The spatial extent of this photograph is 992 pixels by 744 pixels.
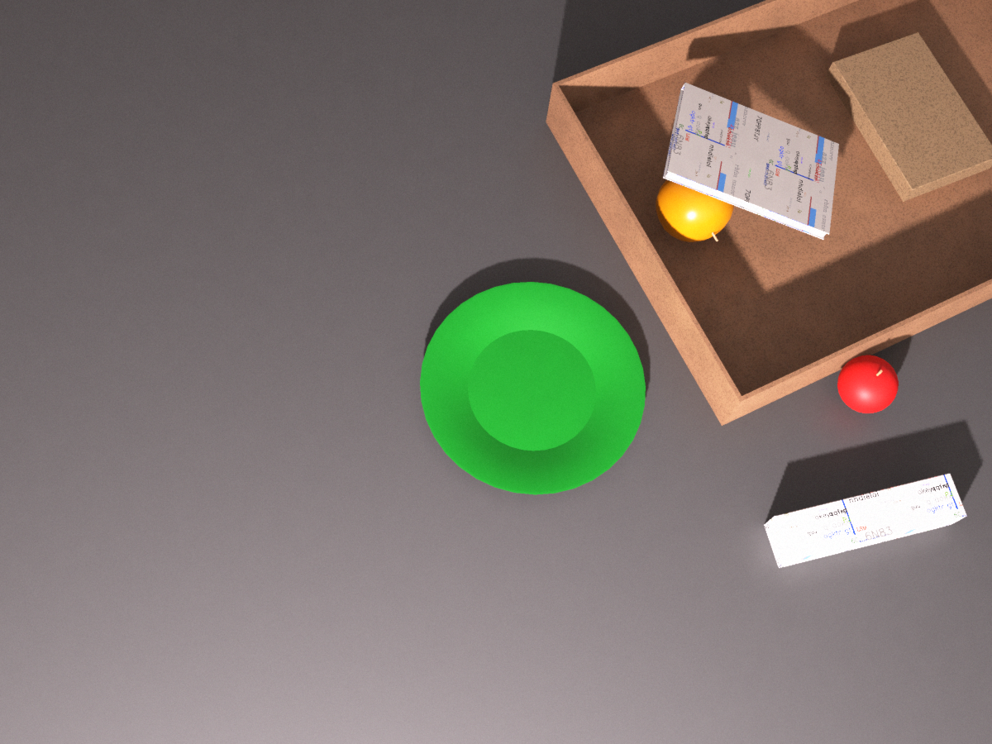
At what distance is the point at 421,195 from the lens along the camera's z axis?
1283 millimetres

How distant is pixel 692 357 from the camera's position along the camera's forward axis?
3.957ft

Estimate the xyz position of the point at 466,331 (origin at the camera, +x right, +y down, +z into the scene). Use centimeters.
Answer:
(-3.1, -4.3, 121.6)

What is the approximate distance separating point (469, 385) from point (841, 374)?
382mm

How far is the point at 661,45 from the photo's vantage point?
1283mm

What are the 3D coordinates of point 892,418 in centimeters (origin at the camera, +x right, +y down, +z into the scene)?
(41.4, 4.9, 122.2)

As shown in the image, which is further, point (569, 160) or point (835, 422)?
point (569, 160)

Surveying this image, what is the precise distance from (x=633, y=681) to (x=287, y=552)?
355mm

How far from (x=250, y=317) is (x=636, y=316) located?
1.332ft

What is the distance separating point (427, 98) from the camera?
4.354ft

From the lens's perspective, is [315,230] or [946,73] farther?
[946,73]

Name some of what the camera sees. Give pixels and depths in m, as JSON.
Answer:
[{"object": "plate", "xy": [532, 388], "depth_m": 1.206}]

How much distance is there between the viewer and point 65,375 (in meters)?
1.186

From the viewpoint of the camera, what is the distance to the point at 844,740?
1.103m

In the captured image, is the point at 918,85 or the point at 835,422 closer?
the point at 835,422

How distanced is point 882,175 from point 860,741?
61.9 cm

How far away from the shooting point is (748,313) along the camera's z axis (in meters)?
1.252

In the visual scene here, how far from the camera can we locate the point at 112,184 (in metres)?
1.266
